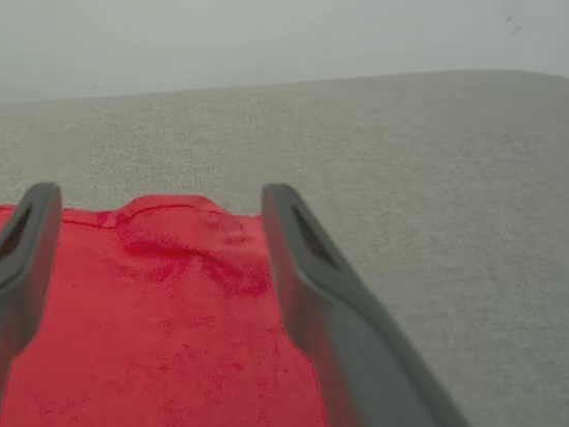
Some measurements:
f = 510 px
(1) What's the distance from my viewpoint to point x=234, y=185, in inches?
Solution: 12.3
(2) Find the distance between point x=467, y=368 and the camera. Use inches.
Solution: 9.2
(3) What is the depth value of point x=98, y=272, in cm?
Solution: 24.1
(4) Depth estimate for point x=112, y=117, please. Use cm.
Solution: 38.6
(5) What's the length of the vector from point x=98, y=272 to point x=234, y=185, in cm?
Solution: 10.4
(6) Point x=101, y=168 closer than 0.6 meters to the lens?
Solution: yes
